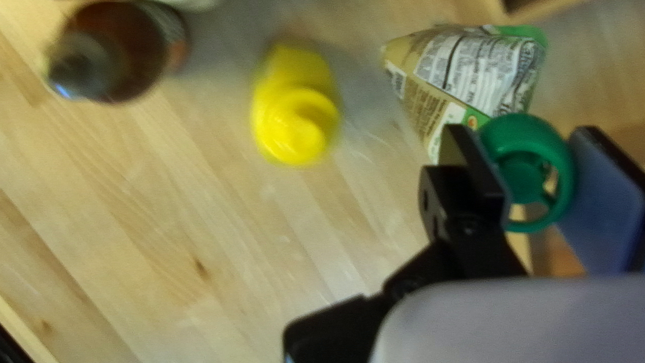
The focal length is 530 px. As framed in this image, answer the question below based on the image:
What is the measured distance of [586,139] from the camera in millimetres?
155

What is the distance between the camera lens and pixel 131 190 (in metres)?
0.405

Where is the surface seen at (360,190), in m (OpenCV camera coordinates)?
(0.030, 0.007, 0.427)

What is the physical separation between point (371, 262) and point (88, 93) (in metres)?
0.283

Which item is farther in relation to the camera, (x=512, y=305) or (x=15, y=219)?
(x=15, y=219)

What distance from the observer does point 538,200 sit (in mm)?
158

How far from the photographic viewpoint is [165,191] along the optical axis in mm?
408

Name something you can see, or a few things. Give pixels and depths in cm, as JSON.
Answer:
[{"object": "pouch", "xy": [468, 77], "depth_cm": 21.4}, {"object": "yellow bottle", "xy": [297, 122], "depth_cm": 24.6}]

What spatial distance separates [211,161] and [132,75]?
0.149 m

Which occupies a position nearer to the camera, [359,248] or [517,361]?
[517,361]

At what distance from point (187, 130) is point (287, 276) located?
5.75 inches

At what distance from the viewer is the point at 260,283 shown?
0.445 meters

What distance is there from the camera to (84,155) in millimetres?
392

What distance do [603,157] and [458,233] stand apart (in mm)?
53

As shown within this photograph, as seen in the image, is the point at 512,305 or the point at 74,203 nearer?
the point at 512,305

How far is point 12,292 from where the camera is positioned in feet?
1.386

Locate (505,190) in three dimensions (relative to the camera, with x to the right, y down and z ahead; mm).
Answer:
(46, 2, 136)

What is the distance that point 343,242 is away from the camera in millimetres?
441
